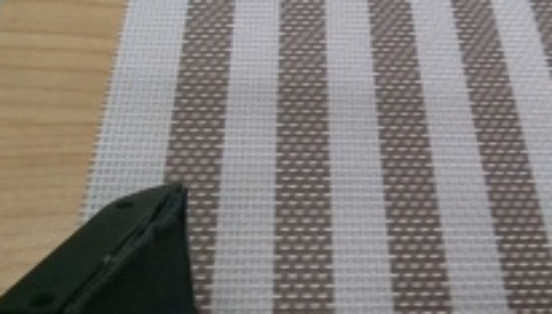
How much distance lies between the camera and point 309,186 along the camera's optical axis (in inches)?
4.78

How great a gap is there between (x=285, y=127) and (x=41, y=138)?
5.0 centimetres

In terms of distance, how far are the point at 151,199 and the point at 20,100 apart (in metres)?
0.06

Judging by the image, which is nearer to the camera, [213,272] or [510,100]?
[213,272]

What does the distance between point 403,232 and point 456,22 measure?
0.06 meters

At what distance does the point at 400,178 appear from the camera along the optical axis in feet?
0.40

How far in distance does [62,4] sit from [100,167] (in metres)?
0.05

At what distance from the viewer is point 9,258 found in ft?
0.38

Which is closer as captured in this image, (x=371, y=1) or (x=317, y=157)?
(x=317, y=157)

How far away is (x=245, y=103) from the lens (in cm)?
13.4

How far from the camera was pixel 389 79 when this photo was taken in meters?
0.14

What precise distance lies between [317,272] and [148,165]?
0.136 feet

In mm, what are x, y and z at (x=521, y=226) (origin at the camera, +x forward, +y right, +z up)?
(115, 51, -15)

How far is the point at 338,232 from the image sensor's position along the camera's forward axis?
11.6 cm

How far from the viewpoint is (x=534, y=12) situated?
149 millimetres

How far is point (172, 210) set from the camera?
0.09 m

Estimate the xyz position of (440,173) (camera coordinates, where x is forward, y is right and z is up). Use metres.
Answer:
(0.122, 0.036, -0.003)

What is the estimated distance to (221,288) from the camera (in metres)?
0.11

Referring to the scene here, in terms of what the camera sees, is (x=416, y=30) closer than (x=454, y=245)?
No

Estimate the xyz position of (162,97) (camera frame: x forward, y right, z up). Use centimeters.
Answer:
(13.4, -2.4, 1.3)

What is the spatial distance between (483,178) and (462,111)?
1.8cm
